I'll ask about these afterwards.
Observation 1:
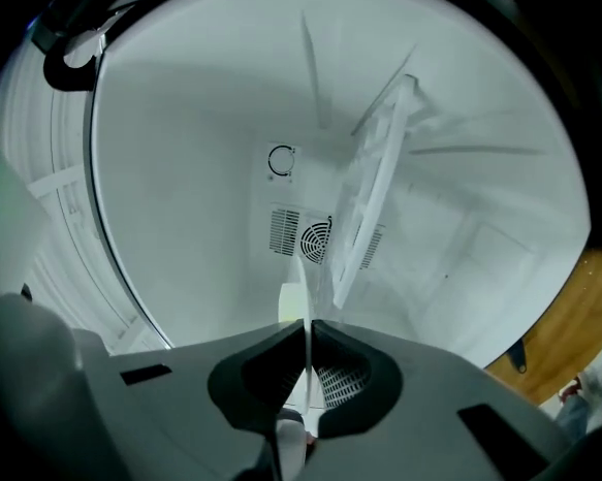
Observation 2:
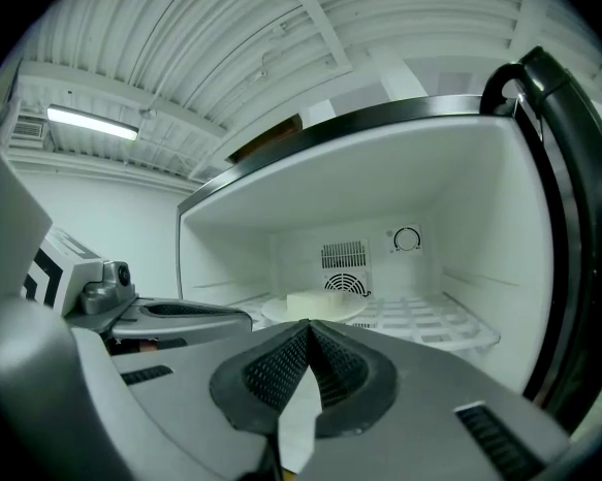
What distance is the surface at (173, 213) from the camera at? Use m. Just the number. 3.588
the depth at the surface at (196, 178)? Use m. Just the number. 3.557
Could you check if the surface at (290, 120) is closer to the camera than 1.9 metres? no
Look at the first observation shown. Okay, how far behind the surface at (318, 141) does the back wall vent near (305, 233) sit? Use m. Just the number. 0.071
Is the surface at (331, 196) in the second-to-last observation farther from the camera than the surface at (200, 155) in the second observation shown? no
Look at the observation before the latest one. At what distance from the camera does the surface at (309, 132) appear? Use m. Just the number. 0.224
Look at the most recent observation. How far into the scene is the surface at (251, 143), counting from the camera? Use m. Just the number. 2.970
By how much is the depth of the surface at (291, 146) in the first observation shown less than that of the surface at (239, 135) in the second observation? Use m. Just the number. 2.293
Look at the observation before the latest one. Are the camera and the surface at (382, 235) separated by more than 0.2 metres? yes
